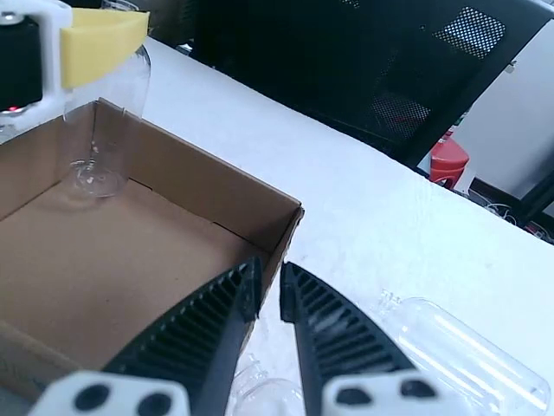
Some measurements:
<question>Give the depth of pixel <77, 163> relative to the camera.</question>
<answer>9.9 inches</answer>
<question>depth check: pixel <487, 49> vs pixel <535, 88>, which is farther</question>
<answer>pixel <535, 88></answer>
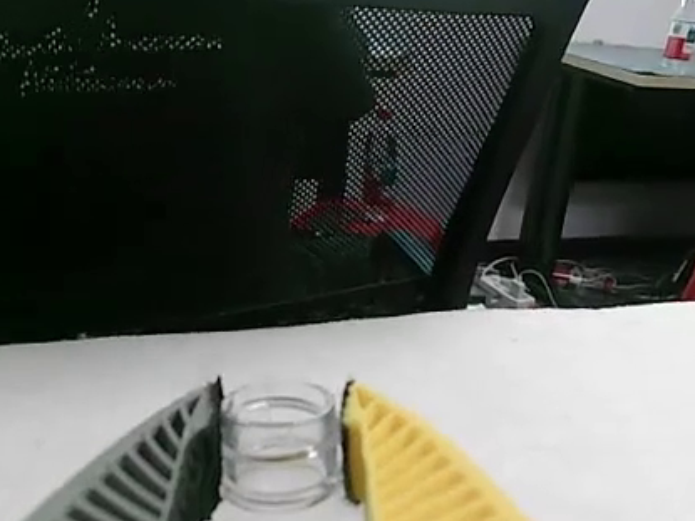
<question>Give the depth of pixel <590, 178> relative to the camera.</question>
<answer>102.2 inches</answer>
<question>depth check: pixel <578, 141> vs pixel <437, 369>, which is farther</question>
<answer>pixel <578, 141></answer>
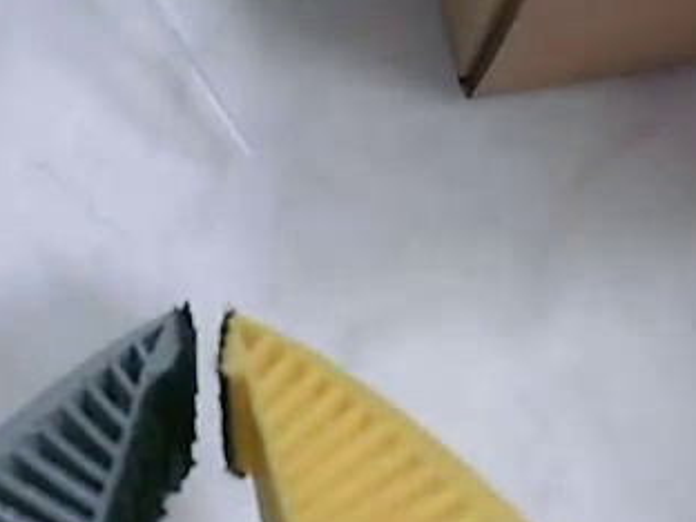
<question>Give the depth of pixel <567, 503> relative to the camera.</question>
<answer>6.2 inches</answer>
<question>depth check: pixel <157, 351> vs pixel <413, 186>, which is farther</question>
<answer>pixel <413, 186></answer>
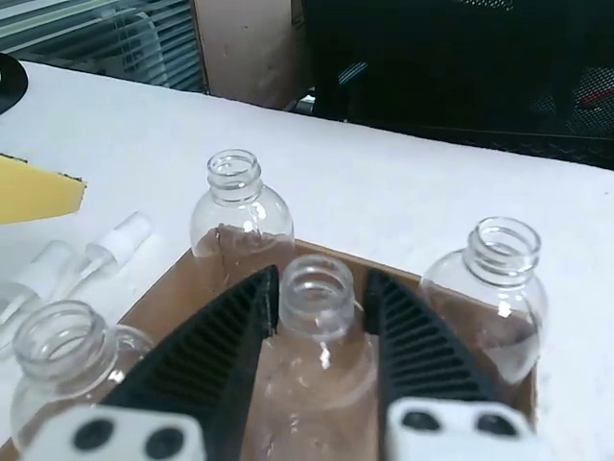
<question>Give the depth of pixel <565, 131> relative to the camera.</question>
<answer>18.4 inches</answer>
